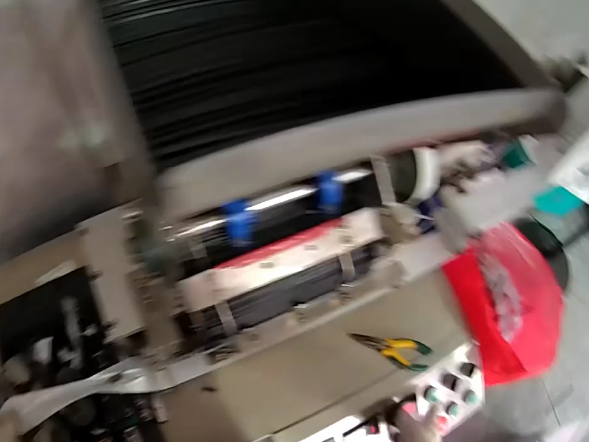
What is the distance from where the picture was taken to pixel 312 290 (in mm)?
531

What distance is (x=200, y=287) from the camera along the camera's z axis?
1.308ft

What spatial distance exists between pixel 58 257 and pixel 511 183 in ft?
2.910

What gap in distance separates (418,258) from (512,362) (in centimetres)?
28.1

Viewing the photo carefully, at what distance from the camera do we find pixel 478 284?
2.210 feet

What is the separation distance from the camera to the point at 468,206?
2.084 feet

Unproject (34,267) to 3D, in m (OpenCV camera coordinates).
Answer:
(-0.486, 0.072, 0.592)

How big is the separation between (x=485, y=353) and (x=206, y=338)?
0.551 metres

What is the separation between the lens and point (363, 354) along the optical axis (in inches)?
24.21

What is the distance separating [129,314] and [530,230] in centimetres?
162.7

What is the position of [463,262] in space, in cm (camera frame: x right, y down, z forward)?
(33.5, 6.9, 69.7)

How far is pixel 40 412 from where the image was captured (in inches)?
14.81

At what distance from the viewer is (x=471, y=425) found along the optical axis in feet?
3.403

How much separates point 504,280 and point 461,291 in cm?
24.4

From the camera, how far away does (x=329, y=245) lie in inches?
18.49

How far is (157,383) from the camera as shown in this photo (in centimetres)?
50.1

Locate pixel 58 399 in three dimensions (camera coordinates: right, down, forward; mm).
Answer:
(-316, 234, 399)
